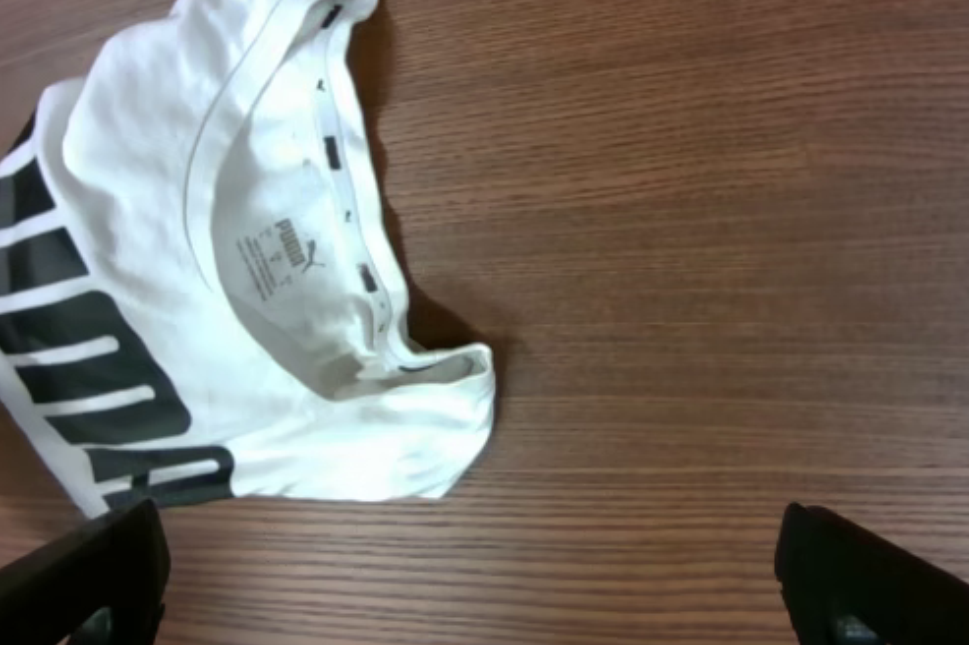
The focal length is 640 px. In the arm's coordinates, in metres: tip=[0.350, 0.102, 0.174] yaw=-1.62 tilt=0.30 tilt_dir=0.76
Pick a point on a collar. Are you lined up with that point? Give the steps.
Collar: at (228, 120)
Where the gripper would land: (581, 286)
Gap right in the image: about -0.139 m
Gap up in the image: about 0.066 m
Image right, in the arm's axes = (cos(yaw), sin(yaw)) = (cos(-1.62), sin(-1.62)) = (-0.049, -0.999)
Image up, in the arm's axes = (-sin(yaw), cos(yaw)) = (0.999, -0.049)
Move = gap right * image right + gap up * image up = -0.139 * (-0.049, -0.999) + 0.066 * (0.999, -0.049) = (0.073, 0.136) m
Goal = tip + move = (0.350, 0.102) + (0.073, 0.136) = (0.423, 0.238) m
Distance to move = sqrt(0.073^2 + 0.136^2) = 0.154 m
Lined up (within 0.02 m)? 0.154 >= 0.02, so no
